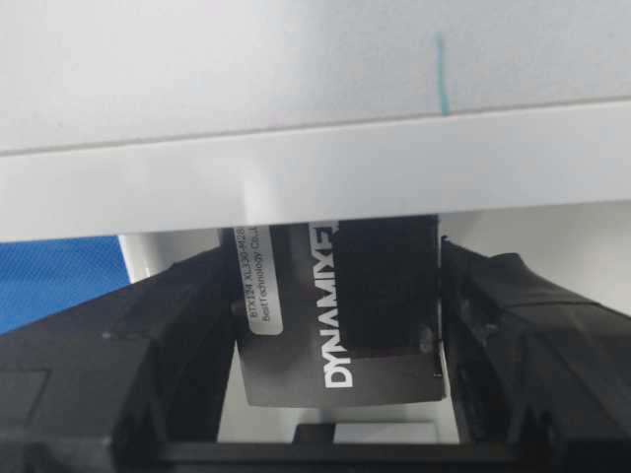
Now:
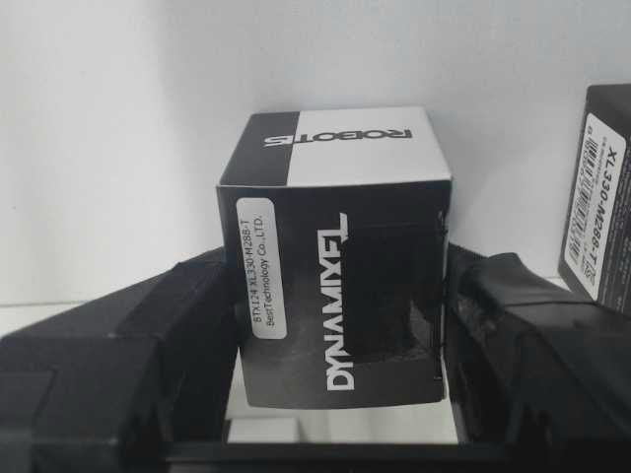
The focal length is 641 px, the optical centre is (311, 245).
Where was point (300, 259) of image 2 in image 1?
moved
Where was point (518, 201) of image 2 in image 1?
out of view
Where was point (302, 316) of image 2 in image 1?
moved
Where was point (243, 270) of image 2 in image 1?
moved
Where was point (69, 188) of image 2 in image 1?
out of view
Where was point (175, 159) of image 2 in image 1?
out of view
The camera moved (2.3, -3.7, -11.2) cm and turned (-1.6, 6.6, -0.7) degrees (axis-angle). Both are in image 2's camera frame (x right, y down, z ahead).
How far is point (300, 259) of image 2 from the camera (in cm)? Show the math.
Same point in image 1: it moved, so can't triangulate
Depth by eye ~ 14.4 cm
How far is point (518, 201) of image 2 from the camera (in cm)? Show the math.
Same point in image 1: out of view, so can't triangulate
Depth by eye ~ 19.0 cm
